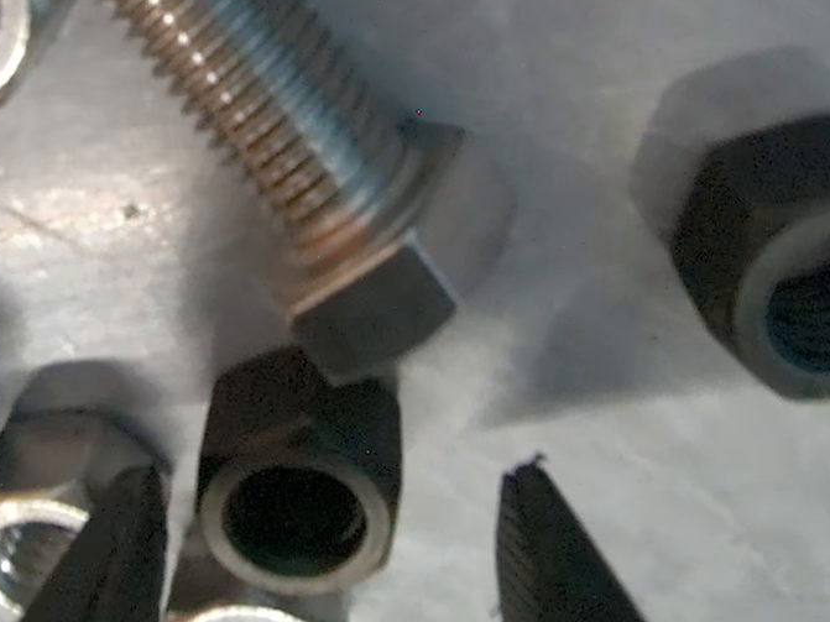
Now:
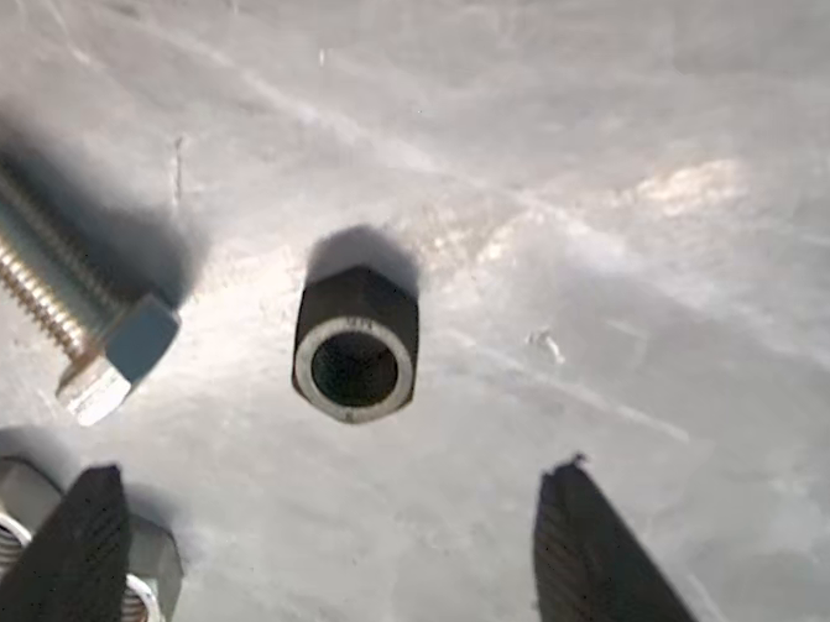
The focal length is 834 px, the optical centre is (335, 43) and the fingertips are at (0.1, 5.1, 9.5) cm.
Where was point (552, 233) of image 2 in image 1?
out of view
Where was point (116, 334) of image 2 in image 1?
[421, 217]
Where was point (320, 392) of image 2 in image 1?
[770, 344]
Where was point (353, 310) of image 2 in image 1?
out of view
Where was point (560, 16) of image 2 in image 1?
out of view
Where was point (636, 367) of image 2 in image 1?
out of view
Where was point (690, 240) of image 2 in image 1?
out of view
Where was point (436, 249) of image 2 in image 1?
out of view
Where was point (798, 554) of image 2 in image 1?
out of view
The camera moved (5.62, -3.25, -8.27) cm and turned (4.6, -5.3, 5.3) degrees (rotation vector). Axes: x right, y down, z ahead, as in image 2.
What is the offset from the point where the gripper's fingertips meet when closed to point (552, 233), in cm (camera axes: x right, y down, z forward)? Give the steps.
In image 1: out of view, so can't triangulate
Estimated depth ≈ 16.0 cm
Right of the camera ≈ 4.2 cm
Down from the camera ≈ 3.4 cm
Offset = (right, down, depth) - fingertips = (4.2, 3.4, 16.0) - (0.1, 5.1, 9.5) = (4.1, -1.7, 6.5) cm
Between the fingers? no
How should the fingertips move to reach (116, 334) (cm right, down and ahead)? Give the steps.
In image 1: (421, 217)
Lens distortion: small
Corrected for the turn = (421, 217) rotated by (-4.6, 5.3, -5.3) degrees = (522, 279)
Parallax in x = 522 - 116 = 406 px
Pixels from centre = 522 - 335 = 187 px
Depth = (focal length · move right - pixels from centre · move ahead) / parallax = (834 · 5.62 - 187 · (-8.27)) / 406 = (4687.08 - (-1546.49)) / 406 = 6233.57 / 406 = 15.4 cm
Right of the camera ≈ -4.0 cm
Down from the camera ≈ 5.0 cm
Offset = (right, down, depth) - fingertips = (-4.0, 5.0, 15.4) - (0.1, 5.1, 9.5) = (-4.1, -0.1, 5.9) cm
Between the fingers? no
